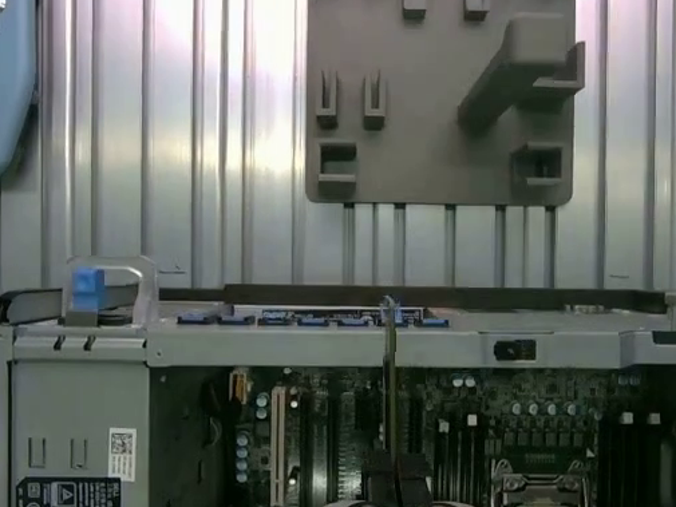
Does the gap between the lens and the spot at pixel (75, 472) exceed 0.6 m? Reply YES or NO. NO
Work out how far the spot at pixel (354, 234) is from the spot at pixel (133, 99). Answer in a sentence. Measured point to point, the spot at pixel (354, 234) and the spot at pixel (133, 99) are 0.204 m apart.
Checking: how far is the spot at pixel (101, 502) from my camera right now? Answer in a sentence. Along the camera's viewing axis, the spot at pixel (101, 502) is 0.251 m out.
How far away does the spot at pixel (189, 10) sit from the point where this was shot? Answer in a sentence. The range from the camera to the spot at pixel (189, 10) is 0.426 m.
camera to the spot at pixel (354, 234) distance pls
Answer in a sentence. Judging by eye, the spot at pixel (354, 234) is 0.418 m from the camera.
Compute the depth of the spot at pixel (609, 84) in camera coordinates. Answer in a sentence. Along the camera's viewing axis, the spot at pixel (609, 84) is 0.414 m out.
